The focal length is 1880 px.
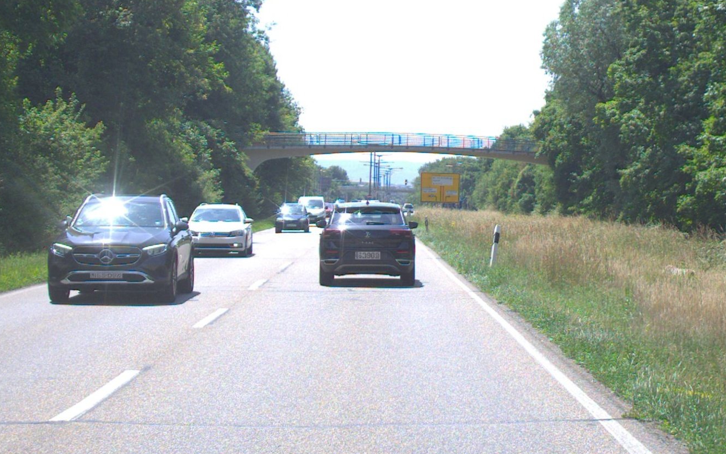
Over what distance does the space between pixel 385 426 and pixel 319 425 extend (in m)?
0.46

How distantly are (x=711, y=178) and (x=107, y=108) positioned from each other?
24.4 meters

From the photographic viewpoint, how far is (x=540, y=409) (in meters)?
13.9

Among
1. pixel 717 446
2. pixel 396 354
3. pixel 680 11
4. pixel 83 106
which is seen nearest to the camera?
pixel 717 446

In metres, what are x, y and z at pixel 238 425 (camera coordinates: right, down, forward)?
(-0.86, 1.35, 12.99)

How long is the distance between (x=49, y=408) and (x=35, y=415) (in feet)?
1.72

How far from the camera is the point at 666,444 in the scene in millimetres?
11937

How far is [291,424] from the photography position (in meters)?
13.0

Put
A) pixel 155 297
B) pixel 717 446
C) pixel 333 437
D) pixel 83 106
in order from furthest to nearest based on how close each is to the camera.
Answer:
pixel 83 106, pixel 155 297, pixel 333 437, pixel 717 446

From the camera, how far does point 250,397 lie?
14768 millimetres

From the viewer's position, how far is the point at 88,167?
68.0m

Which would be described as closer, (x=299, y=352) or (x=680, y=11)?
(x=299, y=352)

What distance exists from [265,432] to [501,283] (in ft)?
69.6

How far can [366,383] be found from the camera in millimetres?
15934

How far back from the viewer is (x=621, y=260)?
36314 mm

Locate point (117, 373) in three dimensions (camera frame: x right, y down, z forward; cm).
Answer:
(-218, 129, 1677)

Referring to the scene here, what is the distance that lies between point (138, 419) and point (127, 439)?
4.04 feet

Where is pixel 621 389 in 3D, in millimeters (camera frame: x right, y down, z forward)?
(2129, 1327, 15470)

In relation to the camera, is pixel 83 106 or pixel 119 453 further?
pixel 83 106

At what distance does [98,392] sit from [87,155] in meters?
53.2

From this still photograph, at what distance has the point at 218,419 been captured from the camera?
13.3 metres

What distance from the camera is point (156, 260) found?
2892 cm

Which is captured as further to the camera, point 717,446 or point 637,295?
point 637,295
